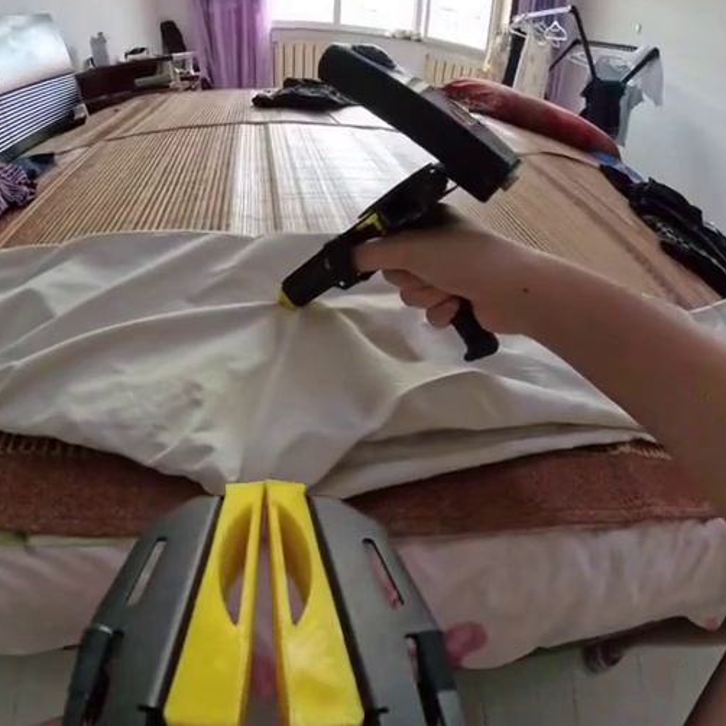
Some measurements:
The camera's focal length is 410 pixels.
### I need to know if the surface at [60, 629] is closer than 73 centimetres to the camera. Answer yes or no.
Yes.

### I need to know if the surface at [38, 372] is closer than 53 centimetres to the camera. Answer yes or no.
Yes.

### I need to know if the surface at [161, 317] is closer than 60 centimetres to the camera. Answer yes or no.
Yes.

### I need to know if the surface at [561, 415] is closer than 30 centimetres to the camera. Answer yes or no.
No.

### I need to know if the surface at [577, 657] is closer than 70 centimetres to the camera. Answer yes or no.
No.

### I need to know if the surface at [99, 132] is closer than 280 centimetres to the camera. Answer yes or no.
Yes.

